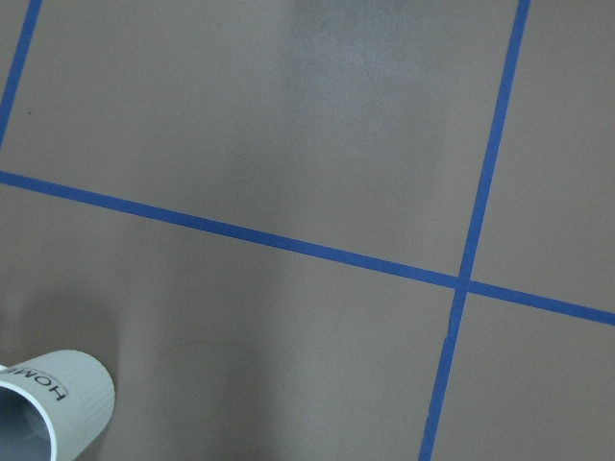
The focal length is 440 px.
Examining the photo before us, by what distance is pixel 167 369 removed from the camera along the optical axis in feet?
1.164

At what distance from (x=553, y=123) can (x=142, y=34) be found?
0.348m

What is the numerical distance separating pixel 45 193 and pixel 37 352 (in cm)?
12.8

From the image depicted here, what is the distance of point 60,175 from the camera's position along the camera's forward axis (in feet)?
1.182

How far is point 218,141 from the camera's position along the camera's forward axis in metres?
0.363

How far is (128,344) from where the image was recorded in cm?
35.5

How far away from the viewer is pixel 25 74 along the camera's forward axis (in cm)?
36.3

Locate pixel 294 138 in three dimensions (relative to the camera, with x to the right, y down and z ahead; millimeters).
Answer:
(-12, -74, 364)

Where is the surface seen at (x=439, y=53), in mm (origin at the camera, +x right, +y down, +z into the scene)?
(109, -146, 369)

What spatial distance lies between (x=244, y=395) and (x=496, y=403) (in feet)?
0.664

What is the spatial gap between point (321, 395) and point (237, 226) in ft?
0.497

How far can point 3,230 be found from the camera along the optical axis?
14.08 inches

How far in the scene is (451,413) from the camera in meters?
0.356

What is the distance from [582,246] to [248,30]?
0.328m

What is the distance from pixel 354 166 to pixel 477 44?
145mm

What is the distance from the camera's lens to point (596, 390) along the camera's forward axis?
359 mm

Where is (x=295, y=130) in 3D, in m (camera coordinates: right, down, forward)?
(-0.011, -0.081, 0.364)

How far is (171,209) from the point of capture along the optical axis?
0.360 m
